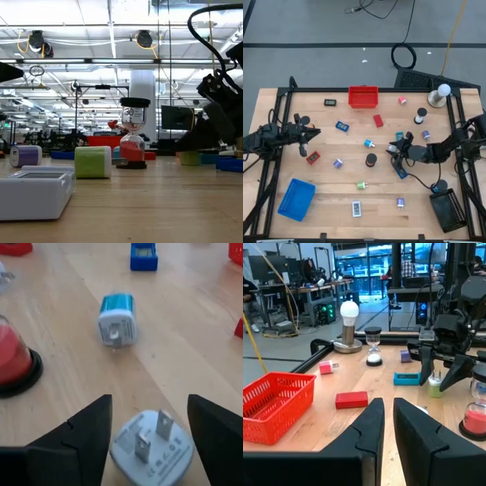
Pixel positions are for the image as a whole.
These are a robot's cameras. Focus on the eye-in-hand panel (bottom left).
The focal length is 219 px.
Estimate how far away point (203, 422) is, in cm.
8.7
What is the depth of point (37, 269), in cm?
29.3
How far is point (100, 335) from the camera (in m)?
0.173
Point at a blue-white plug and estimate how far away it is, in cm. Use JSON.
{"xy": [116, 319], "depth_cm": 16.3}
